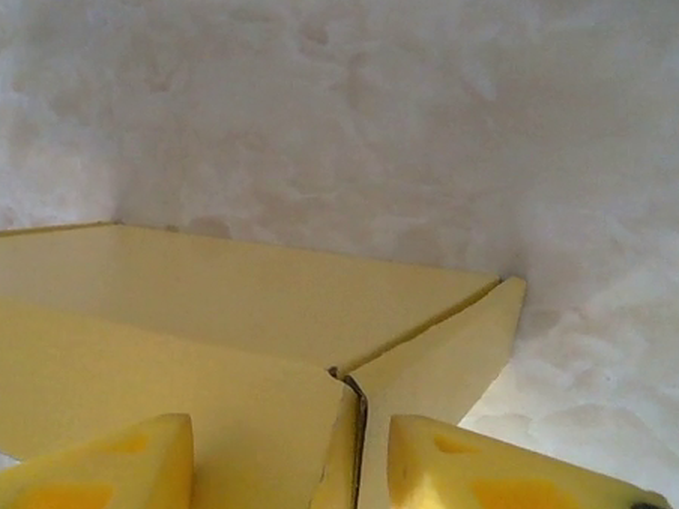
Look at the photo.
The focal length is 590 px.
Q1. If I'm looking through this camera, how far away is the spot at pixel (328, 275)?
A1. 197 mm

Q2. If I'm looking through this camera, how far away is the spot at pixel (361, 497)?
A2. 108 mm

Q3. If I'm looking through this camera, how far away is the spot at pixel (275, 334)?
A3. 126 mm

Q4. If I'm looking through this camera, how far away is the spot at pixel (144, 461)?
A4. 74 mm

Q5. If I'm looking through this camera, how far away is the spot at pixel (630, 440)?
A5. 205 mm

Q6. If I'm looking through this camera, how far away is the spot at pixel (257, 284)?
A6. 176 mm

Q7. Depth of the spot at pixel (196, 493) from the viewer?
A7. 98 mm

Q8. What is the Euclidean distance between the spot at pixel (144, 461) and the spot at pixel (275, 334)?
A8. 54 mm

